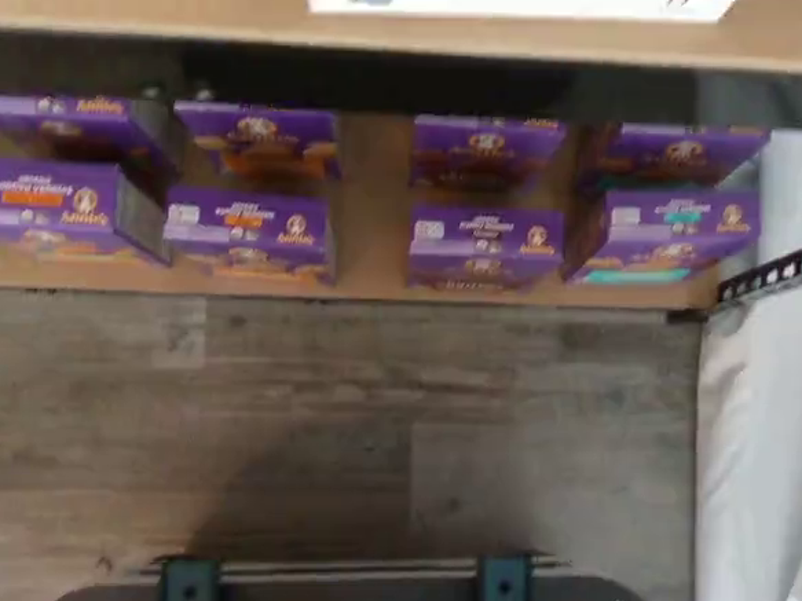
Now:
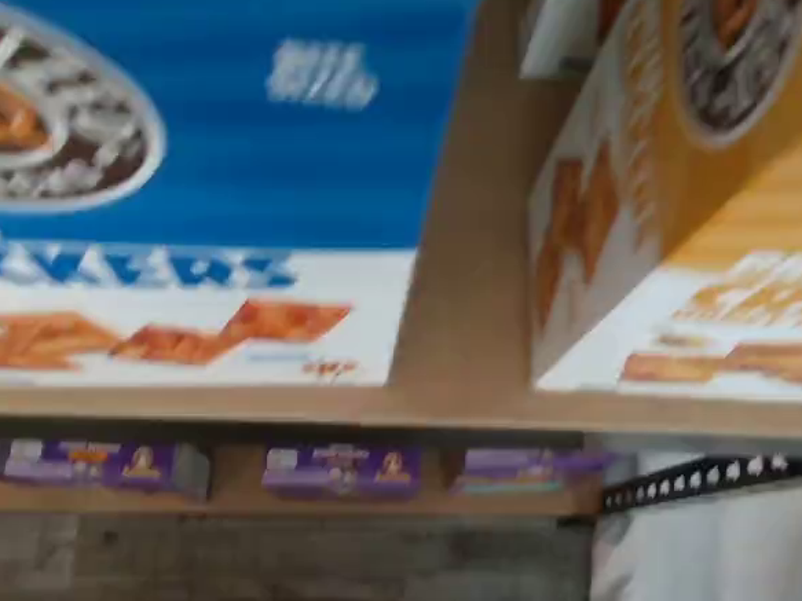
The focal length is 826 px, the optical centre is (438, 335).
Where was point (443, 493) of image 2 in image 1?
[560, 284]
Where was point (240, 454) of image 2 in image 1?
[363, 241]
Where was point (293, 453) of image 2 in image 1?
[440, 224]
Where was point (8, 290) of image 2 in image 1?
out of view
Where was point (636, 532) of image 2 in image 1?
[751, 323]
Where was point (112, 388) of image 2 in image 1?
[445, 27]
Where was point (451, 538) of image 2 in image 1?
[562, 330]
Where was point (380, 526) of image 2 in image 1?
[493, 317]
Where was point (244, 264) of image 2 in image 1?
out of view
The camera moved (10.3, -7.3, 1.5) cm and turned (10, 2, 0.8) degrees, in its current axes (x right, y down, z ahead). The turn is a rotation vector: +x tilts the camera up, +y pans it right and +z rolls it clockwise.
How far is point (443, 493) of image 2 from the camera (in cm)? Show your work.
Match in image 1: (560, 284)
Lens distortion: small
With the camera's turn undone = (560, 284) rotated by (-10, -2, -0.8) degrees = (531, 427)
Disparity in x = 531 - 443 = 88 px
Pixels from centre = 531 - 438 = 93 px
Depth = (focal length * move right - pixels from centre * move ahead) / disparity = (826 * 10.3 - 93 * 1.5) / 88 = (8507.8 - 139.5) / 88 = 8368.3 / 88 = 95.1 cm
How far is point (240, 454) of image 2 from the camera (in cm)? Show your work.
Match in image 1: (363, 241)
Lens distortion: small
With the camera's turn undone = (363, 241) rotated by (-10, -2, -0.8) degrees = (334, 387)
Disparity in x = 334 - 240 = 94 px
Pixels from centre = 334 - 438 = -104 px
Depth = (focal length * move right - pixels from centre * move ahead) / disparity = (826 * 10.3 - (-104) * 1.5) / 94 = (8507.8 - (-156)) / 94 = 8663.8 / 94 = 92.2 cm
